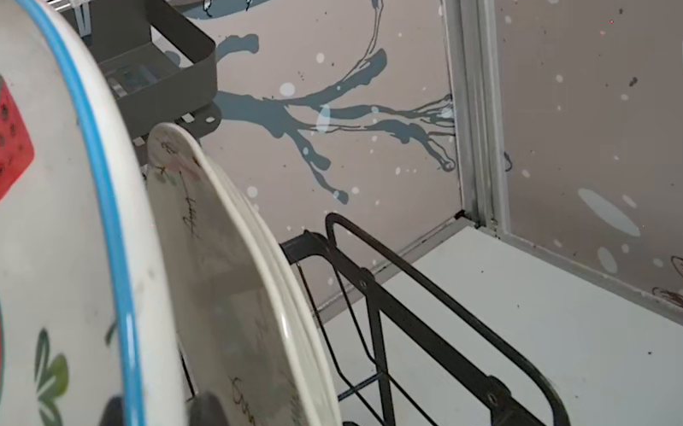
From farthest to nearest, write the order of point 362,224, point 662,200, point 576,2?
point 362,224 → point 662,200 → point 576,2

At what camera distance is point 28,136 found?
14.5 cm

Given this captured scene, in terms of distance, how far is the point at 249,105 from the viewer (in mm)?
611

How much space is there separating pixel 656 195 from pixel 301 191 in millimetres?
350

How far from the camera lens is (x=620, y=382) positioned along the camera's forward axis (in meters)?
0.643

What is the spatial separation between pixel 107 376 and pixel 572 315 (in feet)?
2.124

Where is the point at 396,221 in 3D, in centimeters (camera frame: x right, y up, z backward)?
(6.1, -0.5, -81.7)

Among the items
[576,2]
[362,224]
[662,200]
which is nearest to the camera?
[576,2]

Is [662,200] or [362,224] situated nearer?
[662,200]

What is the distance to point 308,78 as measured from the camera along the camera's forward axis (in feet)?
2.133

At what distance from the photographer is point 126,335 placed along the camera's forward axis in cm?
7.9

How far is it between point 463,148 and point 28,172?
2.424ft

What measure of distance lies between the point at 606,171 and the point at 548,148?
6.4 cm

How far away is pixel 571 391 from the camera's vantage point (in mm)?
638

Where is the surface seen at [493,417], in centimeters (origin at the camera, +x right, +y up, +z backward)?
(6.2, -8.3, -31.9)

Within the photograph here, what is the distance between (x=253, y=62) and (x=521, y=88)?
33.5 centimetres

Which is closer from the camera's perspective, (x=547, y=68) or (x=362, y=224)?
(x=547, y=68)

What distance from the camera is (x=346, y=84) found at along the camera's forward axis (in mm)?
689

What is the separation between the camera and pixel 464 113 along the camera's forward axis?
2.668 ft

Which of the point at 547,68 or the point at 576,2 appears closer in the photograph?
the point at 576,2

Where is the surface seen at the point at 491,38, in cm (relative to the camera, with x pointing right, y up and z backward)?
(17.2, 20.0, -75.3)

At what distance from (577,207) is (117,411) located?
30.31 inches

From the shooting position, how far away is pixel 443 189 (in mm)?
854
